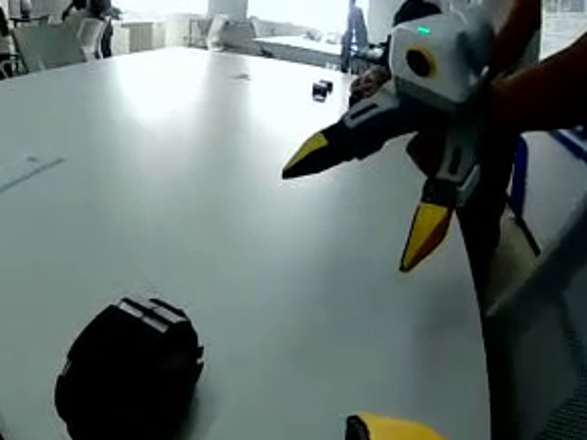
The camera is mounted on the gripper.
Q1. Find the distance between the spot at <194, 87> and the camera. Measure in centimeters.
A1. roughly 113.4 cm

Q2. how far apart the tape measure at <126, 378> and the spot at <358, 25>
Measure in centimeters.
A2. roughly 236.9 cm

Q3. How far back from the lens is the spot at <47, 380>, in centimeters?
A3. roughly 22.9 cm

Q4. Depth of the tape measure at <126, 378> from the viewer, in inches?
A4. roughly 7.0 in

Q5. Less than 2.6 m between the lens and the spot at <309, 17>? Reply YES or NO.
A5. NO

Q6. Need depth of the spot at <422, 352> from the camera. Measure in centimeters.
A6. roughly 34.7 cm

